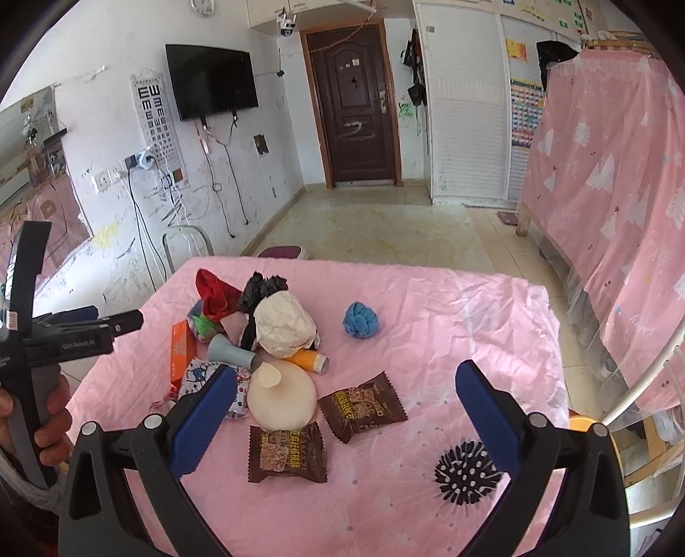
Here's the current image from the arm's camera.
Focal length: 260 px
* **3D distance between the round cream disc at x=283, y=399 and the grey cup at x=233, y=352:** 7.1cm
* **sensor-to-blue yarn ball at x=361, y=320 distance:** 24.4cm
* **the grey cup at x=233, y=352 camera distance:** 23.7cm
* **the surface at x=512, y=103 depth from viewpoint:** 149.9cm
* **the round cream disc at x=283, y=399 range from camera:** 20.6cm
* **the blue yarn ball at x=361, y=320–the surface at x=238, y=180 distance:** 190.5cm
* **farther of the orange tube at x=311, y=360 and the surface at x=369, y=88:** the surface at x=369, y=88
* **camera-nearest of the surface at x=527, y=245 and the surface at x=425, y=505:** the surface at x=425, y=505
